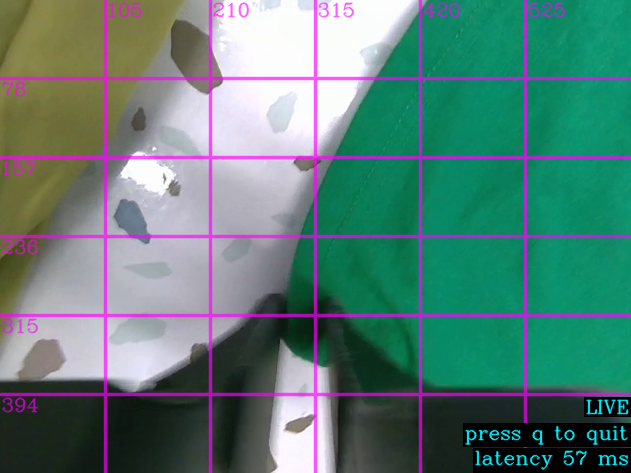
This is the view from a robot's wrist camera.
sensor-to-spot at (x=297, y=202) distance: 141 mm.
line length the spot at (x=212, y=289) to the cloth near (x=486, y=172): 107 mm.
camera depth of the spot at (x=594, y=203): 156 mm.
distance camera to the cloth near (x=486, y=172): 144 mm.
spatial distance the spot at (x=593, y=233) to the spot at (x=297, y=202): 121 mm.
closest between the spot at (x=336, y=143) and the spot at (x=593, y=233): The spot at (x=336, y=143).
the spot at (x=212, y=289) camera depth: 146 mm.
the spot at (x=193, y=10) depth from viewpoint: 118 mm.
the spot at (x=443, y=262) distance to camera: 153 mm.
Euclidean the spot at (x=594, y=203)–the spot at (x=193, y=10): 160 mm.
